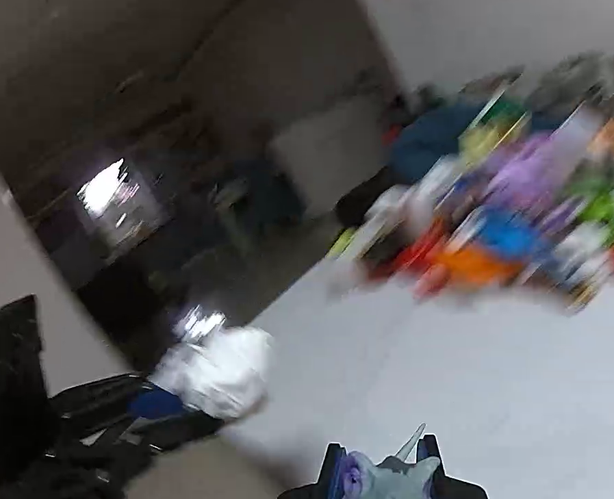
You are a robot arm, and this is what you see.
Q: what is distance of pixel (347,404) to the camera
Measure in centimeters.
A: 33.5 cm
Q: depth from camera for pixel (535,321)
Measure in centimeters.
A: 30.2 cm
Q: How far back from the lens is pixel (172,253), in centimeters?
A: 454.1 cm
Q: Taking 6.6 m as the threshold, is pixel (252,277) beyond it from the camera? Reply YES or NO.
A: NO
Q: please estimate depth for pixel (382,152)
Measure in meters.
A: 3.704 m
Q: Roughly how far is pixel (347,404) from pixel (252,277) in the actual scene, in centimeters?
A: 324.6 cm
